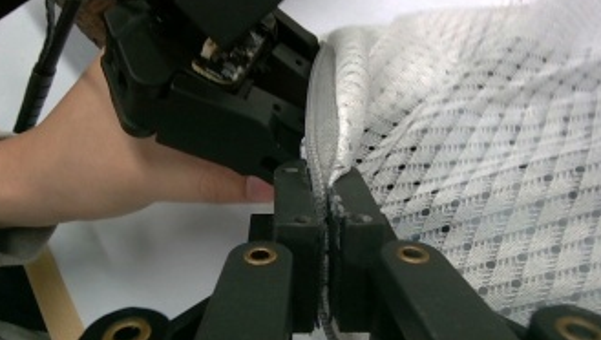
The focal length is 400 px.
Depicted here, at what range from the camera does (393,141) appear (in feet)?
0.64

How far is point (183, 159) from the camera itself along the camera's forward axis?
15.9 cm

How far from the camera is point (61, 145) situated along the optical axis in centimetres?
17.1

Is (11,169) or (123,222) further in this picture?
(123,222)

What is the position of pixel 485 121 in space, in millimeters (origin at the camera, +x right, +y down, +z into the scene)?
(96, -25, 209)

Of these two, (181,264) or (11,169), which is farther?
(181,264)

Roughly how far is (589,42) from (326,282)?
0.23 m

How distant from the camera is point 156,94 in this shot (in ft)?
0.40

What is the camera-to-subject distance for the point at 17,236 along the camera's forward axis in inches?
8.47

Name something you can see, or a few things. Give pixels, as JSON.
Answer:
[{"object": "white mesh laundry bag", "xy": [523, 172]}]

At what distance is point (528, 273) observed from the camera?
0.17 metres

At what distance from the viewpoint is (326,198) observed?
0.10 meters

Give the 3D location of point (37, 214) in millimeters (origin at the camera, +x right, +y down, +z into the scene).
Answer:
(-127, 22, 186)

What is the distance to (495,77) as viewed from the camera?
22.0 centimetres

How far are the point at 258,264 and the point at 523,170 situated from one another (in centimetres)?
17.4

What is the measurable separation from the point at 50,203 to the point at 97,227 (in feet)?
0.33

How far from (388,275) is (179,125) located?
90 mm

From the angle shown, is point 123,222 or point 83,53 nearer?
point 123,222
